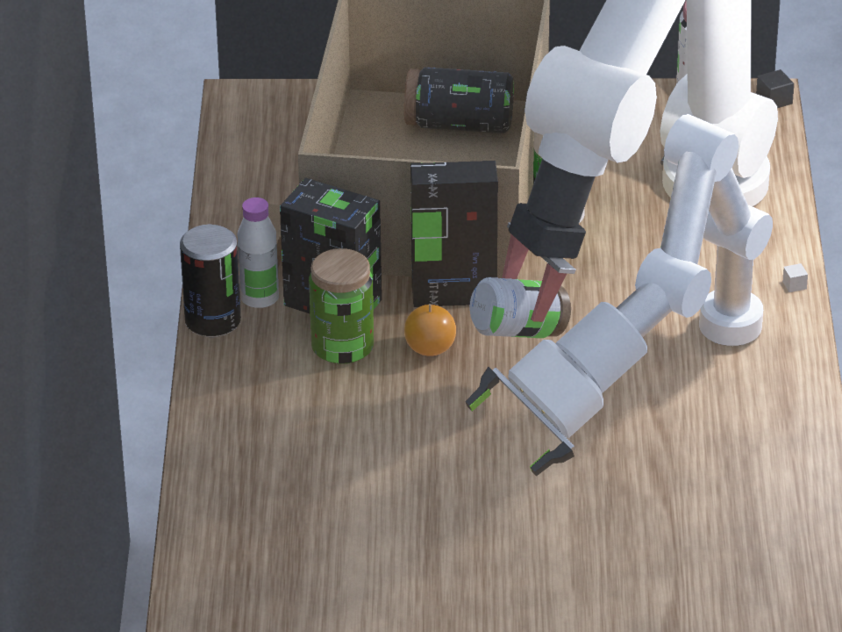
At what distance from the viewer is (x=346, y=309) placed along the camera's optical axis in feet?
12.182

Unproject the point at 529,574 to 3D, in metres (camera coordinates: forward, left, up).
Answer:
(3.493, -0.116, -0.277)

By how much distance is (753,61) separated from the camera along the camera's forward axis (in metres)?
4.612

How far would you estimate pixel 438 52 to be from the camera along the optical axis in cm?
414.5

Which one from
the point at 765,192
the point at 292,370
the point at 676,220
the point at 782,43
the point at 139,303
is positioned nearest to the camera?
the point at 676,220

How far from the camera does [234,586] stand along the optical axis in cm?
348.1

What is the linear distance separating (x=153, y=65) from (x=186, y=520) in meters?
2.254

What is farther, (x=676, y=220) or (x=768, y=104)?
(x=768, y=104)

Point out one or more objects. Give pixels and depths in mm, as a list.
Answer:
- jar (516, 309): 3628 mm
- block (775, 88): 4140 mm

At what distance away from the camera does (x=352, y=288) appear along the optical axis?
3701 mm

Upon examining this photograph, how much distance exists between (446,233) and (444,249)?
2.3 centimetres

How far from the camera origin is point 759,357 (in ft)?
12.383

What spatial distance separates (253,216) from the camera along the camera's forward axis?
3778 mm

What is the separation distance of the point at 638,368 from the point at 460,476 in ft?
0.914

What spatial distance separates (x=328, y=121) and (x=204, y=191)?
17.7 cm

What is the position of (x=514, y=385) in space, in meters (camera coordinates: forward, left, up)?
(3.472, -0.100, -0.074)

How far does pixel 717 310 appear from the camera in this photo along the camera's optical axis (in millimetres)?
3784

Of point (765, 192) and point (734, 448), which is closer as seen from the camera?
point (734, 448)
